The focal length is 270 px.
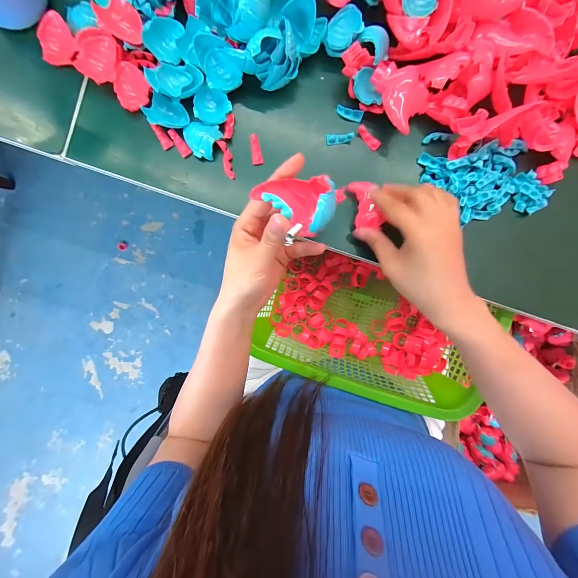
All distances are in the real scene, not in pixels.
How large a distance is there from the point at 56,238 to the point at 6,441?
2.832 ft

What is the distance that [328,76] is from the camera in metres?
0.318

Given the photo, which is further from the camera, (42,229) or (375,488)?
(42,229)

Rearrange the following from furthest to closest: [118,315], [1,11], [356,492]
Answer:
[118,315] > [1,11] > [356,492]

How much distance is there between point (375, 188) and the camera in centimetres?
27.6

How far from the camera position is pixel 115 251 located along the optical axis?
1.027 meters

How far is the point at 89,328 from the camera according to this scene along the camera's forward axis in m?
1.047

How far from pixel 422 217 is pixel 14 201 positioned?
1.525 metres

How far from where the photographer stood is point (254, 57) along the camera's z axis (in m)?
0.259

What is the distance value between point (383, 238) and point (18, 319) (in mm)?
1411

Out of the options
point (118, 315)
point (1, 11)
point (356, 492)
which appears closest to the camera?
point (356, 492)

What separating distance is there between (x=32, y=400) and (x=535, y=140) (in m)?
1.646

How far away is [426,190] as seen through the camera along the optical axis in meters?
0.258

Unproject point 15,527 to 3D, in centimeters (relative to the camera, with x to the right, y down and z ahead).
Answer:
(-110.3, 96.2, 108.7)

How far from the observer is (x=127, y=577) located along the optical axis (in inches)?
5.89

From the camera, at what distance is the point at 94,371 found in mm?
1066

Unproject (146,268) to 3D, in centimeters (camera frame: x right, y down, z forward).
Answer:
(-56.8, -8.4, 107.7)

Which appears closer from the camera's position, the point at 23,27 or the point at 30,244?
the point at 23,27

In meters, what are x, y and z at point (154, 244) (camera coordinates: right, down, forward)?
(-0.534, -0.175, 1.069)

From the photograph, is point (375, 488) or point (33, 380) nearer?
point (375, 488)

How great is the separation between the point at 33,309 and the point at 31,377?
0.900ft

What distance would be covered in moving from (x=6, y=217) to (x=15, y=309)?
1.209 feet

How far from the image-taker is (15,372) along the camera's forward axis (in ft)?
3.468
